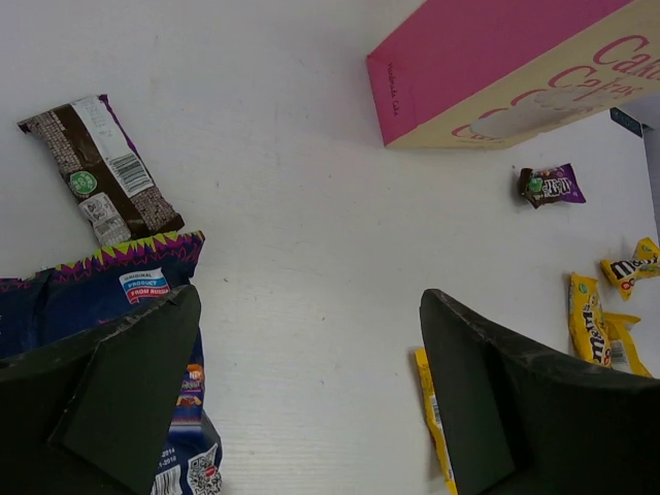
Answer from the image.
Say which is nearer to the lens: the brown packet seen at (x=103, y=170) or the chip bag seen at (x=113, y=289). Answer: the chip bag
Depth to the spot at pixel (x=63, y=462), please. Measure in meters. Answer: 0.075 meters
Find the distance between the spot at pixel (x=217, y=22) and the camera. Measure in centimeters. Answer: 37.1 centimeters
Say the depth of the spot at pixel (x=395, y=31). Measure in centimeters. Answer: 39.8 centimeters
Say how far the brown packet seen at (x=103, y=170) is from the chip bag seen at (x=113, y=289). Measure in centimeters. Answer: 9.8 centimeters
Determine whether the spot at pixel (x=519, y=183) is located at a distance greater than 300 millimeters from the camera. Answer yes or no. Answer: yes
